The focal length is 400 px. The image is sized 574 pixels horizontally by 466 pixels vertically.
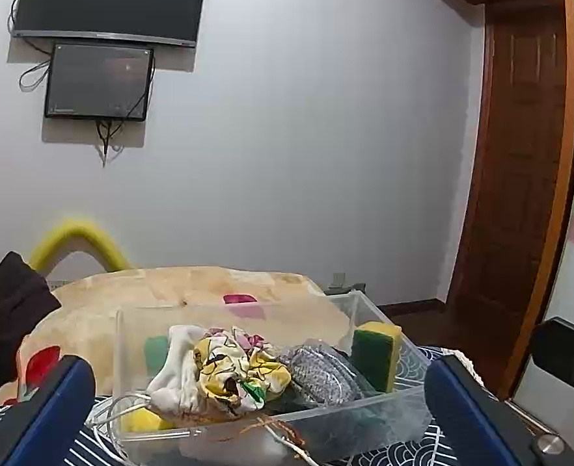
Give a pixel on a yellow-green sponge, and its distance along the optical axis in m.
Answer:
(375, 356), 0.297 m

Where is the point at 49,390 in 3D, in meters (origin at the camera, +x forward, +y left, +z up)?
(0.080, 0.057, -0.038)

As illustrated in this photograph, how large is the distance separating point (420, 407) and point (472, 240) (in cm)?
222.6

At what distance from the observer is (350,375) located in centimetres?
28.2

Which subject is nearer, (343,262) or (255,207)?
(255,207)

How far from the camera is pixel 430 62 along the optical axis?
2031mm

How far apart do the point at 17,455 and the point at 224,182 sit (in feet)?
5.432

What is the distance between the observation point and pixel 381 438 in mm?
299

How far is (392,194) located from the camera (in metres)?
2.122

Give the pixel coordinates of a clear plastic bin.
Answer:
(391,414)

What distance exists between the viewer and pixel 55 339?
584 mm

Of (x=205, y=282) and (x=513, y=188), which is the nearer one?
(x=205, y=282)

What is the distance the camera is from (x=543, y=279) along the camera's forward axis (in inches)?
48.59

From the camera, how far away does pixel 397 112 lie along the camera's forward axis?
200.6 cm

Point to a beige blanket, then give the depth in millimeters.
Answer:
(196, 291), 896 millimeters

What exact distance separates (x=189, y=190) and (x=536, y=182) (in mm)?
1773

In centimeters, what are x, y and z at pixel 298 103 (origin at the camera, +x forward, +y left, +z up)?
(174.1, -5.6, 58.3)

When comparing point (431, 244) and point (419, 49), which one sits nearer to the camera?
point (419, 49)

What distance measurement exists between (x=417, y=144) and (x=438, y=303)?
41.66 inches

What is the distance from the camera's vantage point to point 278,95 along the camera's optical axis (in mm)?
1687
